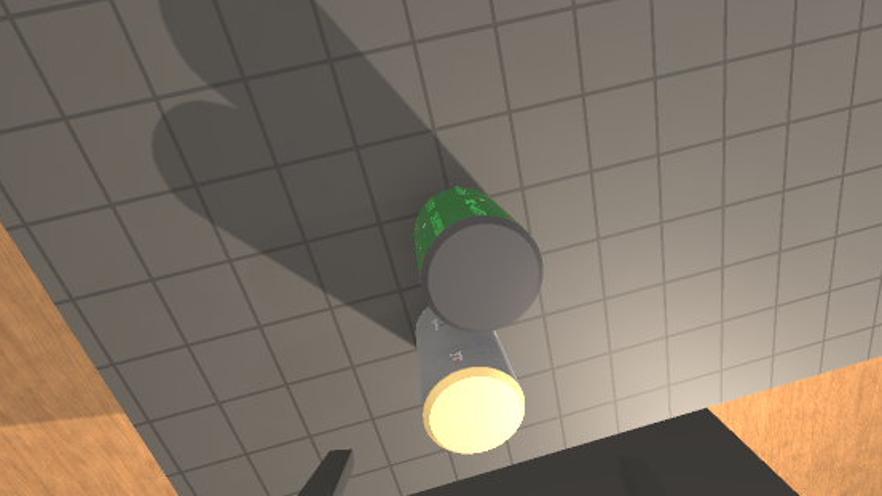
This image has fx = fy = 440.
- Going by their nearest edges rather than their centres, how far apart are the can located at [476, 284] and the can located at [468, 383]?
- 0.017 meters
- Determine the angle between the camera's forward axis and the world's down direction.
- 17°
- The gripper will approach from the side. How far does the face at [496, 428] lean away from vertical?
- 90°
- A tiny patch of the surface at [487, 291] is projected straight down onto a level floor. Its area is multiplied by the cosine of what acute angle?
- 0°
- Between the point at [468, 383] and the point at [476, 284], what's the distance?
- 0.061 meters
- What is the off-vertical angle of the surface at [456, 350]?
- 0°
